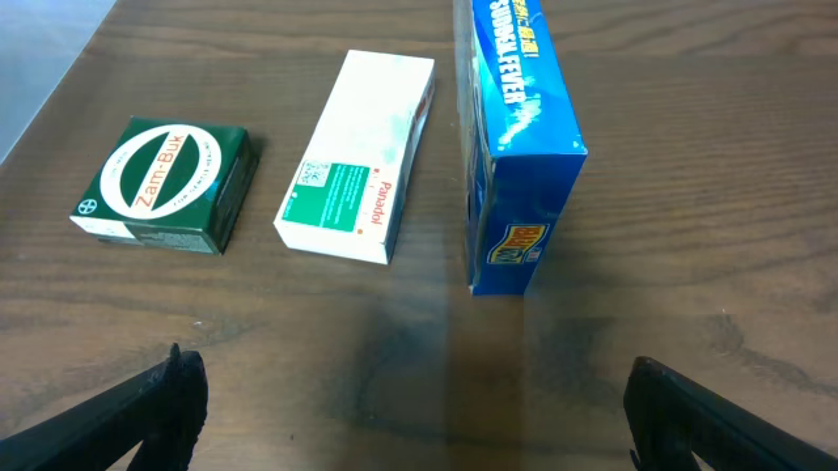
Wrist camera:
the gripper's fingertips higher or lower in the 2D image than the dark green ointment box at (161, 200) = lower
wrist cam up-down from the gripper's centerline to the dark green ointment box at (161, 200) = up 0.2 in
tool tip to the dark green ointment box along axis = 4.3 in
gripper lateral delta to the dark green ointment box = left 4.6 in
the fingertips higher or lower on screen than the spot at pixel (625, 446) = higher
